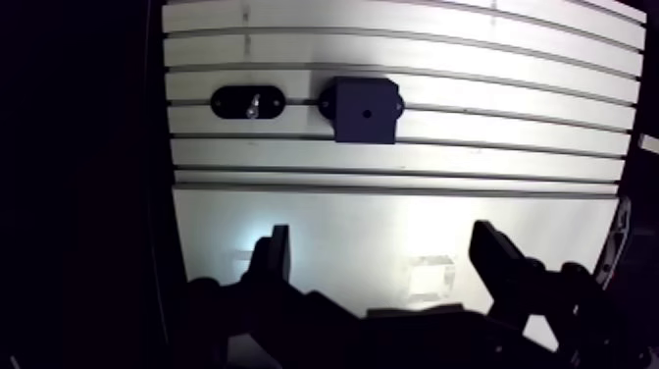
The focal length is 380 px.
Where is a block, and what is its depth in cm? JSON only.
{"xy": [365, 109], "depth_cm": 44.2}
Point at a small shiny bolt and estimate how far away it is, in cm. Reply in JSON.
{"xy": [254, 105], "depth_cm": 47.1}
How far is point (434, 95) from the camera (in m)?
0.500
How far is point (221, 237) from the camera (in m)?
0.582
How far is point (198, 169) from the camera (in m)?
0.553
